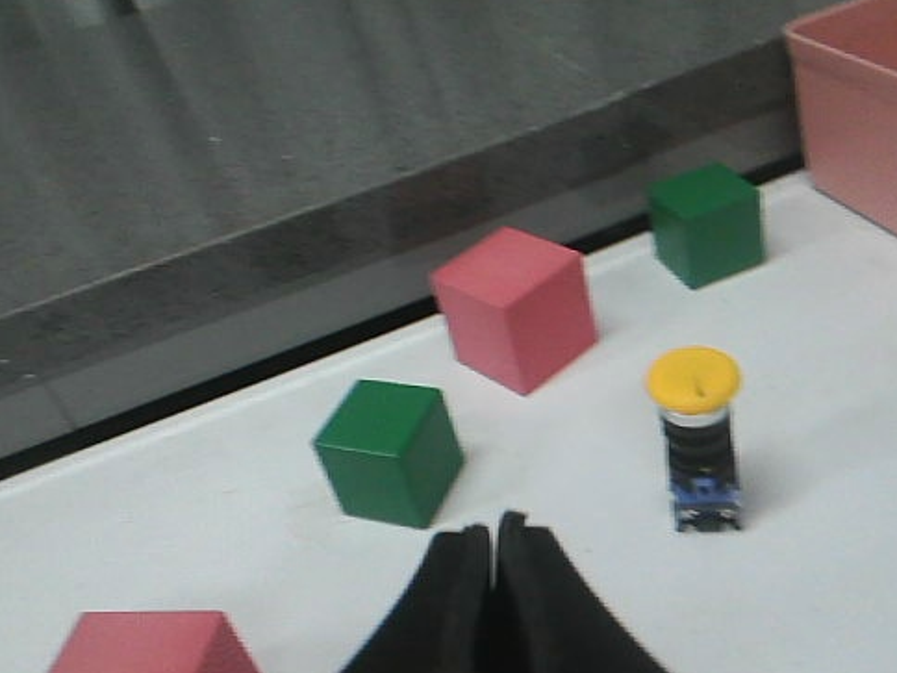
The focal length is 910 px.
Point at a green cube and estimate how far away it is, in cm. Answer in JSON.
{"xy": [388, 447], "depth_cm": 41.0}
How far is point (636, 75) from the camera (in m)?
0.555
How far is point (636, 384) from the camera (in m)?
0.485
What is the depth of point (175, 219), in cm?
53.5
